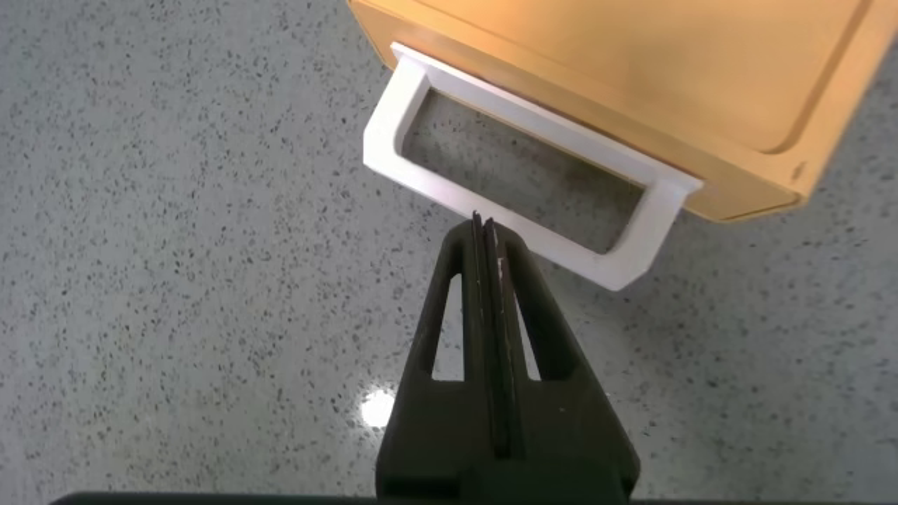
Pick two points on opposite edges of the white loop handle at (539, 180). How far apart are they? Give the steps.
Actual size ≈ 14.5 cm
Opposite edges: (379, 104), (663, 239)
Apparent size = √((663 - 379)² + (239 - 104)²) = 314 px
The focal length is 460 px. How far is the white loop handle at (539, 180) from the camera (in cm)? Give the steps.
Distance from the camera = focal length × actual size / apparent size = 460 × 14.5 / 314 = 21.2 cm
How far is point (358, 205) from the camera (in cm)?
26.3
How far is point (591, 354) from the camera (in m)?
0.241
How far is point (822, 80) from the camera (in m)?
0.165
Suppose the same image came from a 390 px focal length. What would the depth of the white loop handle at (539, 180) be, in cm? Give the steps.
Distance from the camera = focal length × actual size / apparent size = 390 × 14.5 / 314 = 18.0 cm
